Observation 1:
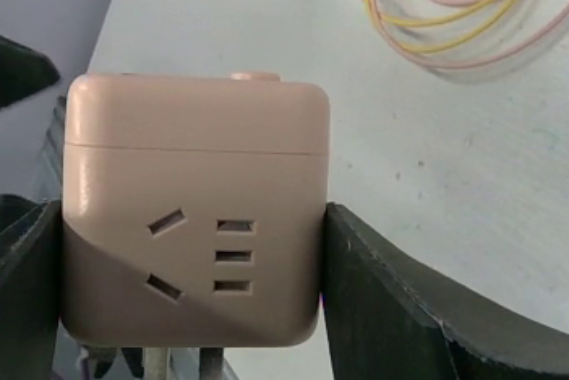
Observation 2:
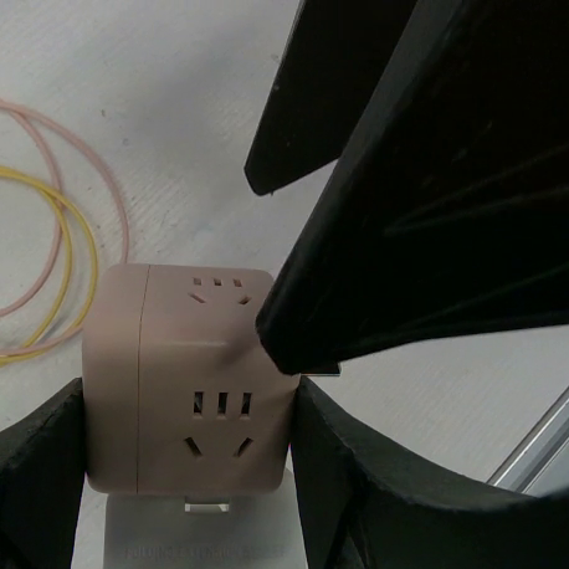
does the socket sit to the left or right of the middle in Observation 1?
Left.
